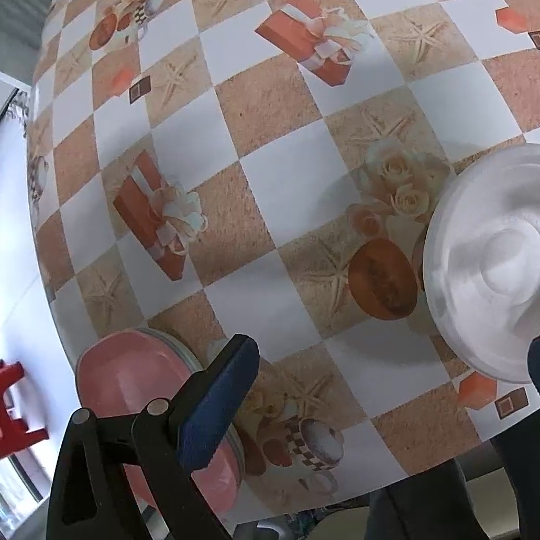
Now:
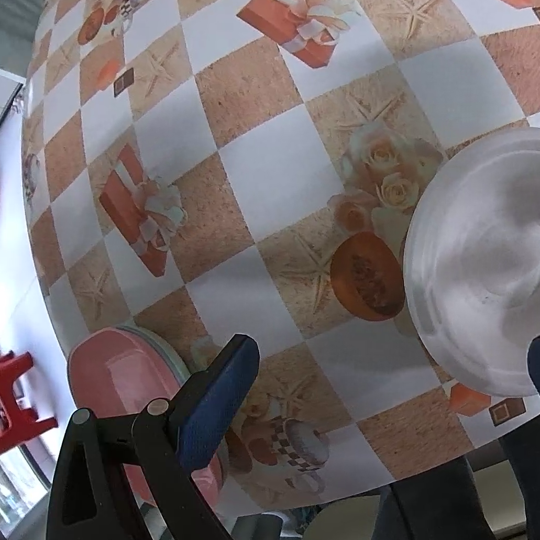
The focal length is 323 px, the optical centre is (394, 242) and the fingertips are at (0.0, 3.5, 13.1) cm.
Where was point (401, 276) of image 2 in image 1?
[414, 278]
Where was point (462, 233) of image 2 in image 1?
[471, 238]
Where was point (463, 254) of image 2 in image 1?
[471, 257]
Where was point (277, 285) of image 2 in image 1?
[298, 288]
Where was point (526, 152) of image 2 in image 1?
[526, 165]
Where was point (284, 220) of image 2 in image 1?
[305, 227]
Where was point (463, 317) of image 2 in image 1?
[473, 313]
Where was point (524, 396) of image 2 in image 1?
[527, 387]
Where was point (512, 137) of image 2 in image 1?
[513, 152]
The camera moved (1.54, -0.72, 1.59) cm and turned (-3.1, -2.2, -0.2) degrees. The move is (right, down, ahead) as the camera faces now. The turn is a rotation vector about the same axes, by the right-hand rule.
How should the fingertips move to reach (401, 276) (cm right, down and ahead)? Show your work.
In image 1: (414, 278)
Lens distortion: small
With the camera's turn undone = (414, 278) rotated by (3.1, 2.2, 0.2) degrees = (426, 261)
Shift in x = 426 - 401 = 25 px
Pixels from centre = 426 - 394 = 32 px
Depth = (focal length * move right - pixels from centre * move ahead) / shift = (323 * 1.54 - 32 * 1.59) / 25 = (497.42 - 50.88) / 25 = 446.54 / 25 = 17.9 cm
Right of the camera = (x - centre x) * depth / focal length = (401 - 394) * 17.9 / 323 = 0.4 cm
Down from the camera = (y - centre y) * depth / focal length = (276 - 242) * 17.9 / 323 = 1.9 cm
From the fingertips = (right, down, depth) - fingertips = (0.4, 1.9, 17.9) - (0.0, 3.5, 13.1) = (0.4, -1.6, 4.8) cm
Between the fingers? no
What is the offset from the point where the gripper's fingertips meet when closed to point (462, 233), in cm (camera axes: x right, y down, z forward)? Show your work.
In image 1: (471, 238)
Lens distortion: small
With the camera's turn undone = (471, 238) rotated by (3.1, 2.2, 0.2) degrees = (484, 221)
Shift in x = 484 - 462 = 22 px
Pixels from centre = 484 - 394 = 90 px
Depth = (focal length * move right - pixels from centre * move ahead) / shift = (323 * 1.54 - 90 * 1.59) / 22 = (497.42 - 143.1) / 22 = 354.32 / 22 = 16.1 cm
Right of the camera = (x - centre x) * depth / focal length = (462 - 394) * 16.1 / 323 = 3.4 cm
Down from the camera = (y - centre y) * depth / focal length = (233 - 242) * 16.1 / 323 = -0.4 cm
From the fingertips = (right, down, depth) - fingertips = (3.4, -0.4, 16.1) - (0.0, 3.5, 13.1) = (3.4, -3.9, 3.0) cm
Between the fingers? no
